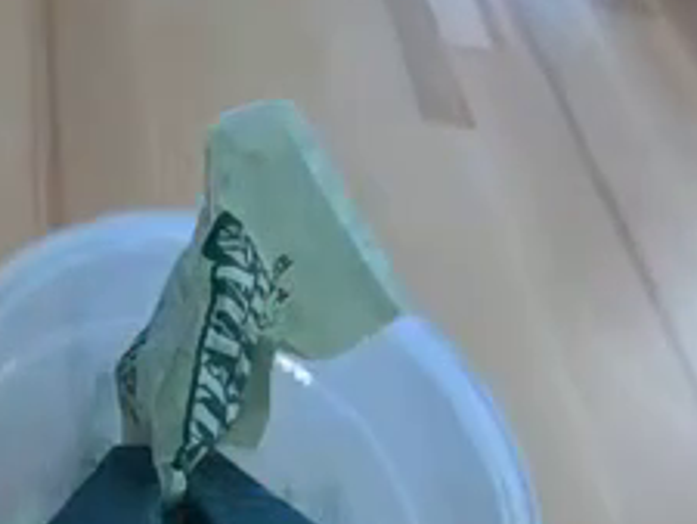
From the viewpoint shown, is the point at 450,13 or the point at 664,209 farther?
the point at 450,13

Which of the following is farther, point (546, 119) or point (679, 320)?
point (546, 119)

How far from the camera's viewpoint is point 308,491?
0.711 ft

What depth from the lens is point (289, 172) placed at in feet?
0.363

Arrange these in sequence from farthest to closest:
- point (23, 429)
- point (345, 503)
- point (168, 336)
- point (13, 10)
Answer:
1. point (13, 10)
2. point (345, 503)
3. point (23, 429)
4. point (168, 336)

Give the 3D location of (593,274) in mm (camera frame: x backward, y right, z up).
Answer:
(-380, 81, -5)

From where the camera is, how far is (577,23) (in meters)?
0.494

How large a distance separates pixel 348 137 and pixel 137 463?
11.11 inches

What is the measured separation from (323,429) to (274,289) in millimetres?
109

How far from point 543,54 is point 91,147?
22.3 centimetres

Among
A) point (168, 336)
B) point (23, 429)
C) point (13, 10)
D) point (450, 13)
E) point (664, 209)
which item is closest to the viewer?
point (168, 336)

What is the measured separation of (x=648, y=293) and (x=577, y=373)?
0.188 ft

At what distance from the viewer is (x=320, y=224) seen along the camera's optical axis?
4.39 inches

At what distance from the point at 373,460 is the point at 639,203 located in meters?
0.242

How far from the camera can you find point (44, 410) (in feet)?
0.624

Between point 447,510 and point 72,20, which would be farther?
point 72,20

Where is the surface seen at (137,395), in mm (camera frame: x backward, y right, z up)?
(-109, -23, -15)

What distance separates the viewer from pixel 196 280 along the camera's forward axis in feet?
0.354

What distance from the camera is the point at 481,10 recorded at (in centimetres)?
46.8

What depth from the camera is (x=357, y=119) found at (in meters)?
0.383

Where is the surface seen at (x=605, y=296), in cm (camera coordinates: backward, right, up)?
(-37.4, 8.3, -1.2)

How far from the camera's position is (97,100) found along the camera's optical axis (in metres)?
0.331
